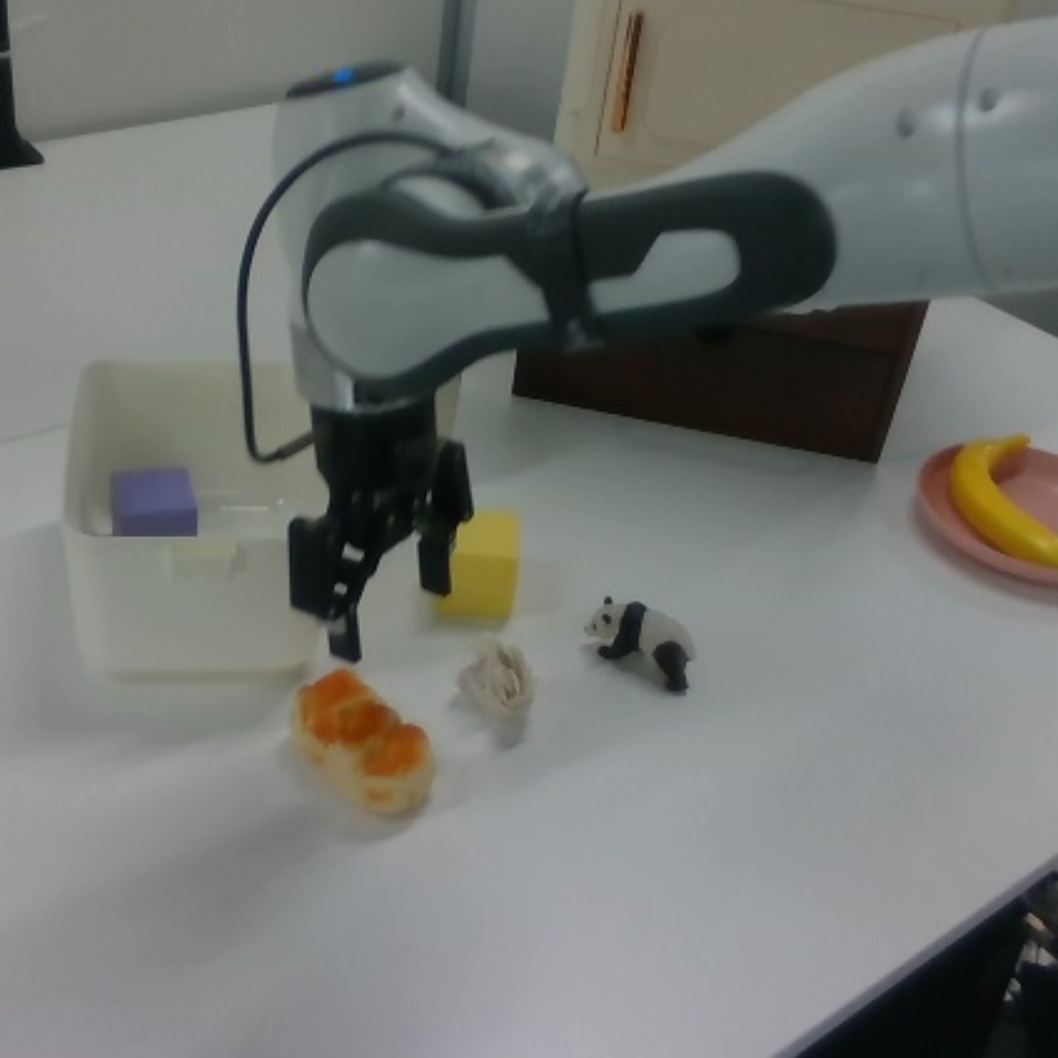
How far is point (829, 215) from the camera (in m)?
0.621
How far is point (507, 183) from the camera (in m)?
0.748
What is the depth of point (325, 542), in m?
0.875
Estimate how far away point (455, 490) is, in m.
0.972
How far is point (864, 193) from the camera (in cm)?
61.8
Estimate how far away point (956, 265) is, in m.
0.625
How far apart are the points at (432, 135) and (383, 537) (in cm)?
25.0
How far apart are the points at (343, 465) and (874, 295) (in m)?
0.342
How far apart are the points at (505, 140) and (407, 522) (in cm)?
26.0
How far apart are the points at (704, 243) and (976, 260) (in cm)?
11.1
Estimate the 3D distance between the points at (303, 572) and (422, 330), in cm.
24.0
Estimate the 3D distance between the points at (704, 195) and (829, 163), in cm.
5.1
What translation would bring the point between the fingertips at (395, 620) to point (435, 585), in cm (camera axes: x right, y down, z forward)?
2.6, -2.0, 2.7
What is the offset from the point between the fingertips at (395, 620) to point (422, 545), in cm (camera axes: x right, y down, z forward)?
1.7, -4.7, 1.9
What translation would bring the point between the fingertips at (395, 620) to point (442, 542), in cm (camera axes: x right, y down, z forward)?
3.0, -4.9, 1.0
